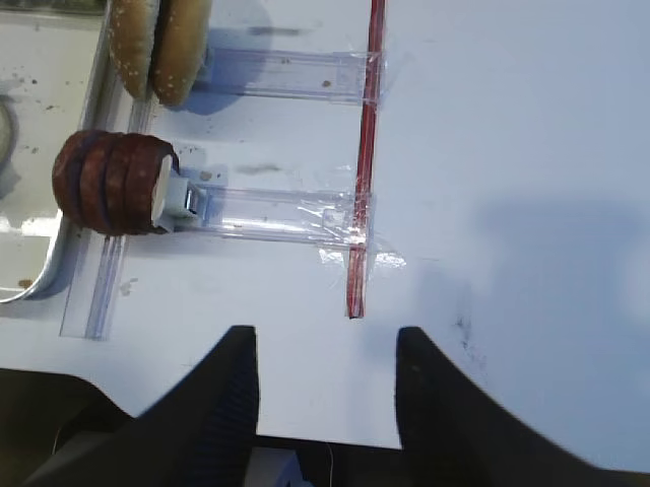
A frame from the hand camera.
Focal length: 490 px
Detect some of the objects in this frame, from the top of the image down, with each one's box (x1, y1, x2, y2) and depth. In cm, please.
red plastic strip: [346, 0, 386, 319], 32.9 cm
hot dog bun: [151, 0, 212, 106], 29.0 cm
hot dog bun: [108, 0, 160, 98], 27.9 cm
white metal tray: [0, 9, 103, 303], 37.0 cm
clear plastic strip: [194, 48, 379, 105], 36.5 cm
brown sausage patty stack: [53, 131, 179, 235], 28.8 cm
clear plastic strip: [176, 186, 361, 249], 34.0 cm

